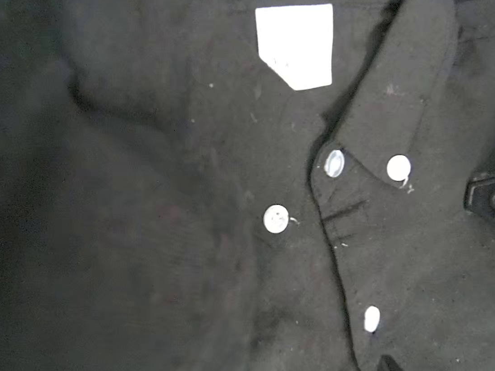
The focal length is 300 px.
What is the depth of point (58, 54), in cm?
9.8
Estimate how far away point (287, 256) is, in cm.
13.8
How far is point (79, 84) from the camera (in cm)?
10.1
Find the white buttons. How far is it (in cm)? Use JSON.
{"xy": [275, 219], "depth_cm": 13.4}
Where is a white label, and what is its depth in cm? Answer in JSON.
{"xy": [295, 45], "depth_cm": 12.6}
